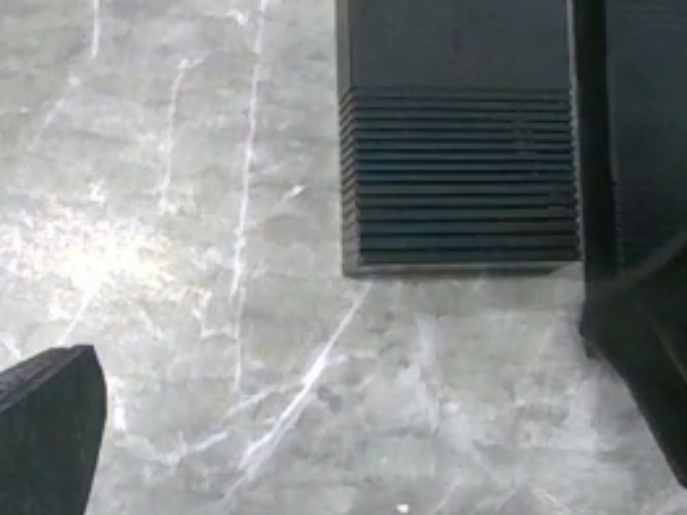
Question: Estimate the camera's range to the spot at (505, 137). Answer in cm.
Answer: Approx. 32.2 cm

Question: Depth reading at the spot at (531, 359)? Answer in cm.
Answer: Approx. 34.5 cm

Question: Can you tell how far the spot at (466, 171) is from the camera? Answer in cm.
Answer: Approx. 32.0 cm

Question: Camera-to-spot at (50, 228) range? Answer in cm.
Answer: Approx. 32.9 cm

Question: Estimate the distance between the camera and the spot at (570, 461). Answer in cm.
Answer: Approx. 34.4 cm

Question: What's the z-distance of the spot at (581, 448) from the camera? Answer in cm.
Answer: Approx. 34.4 cm

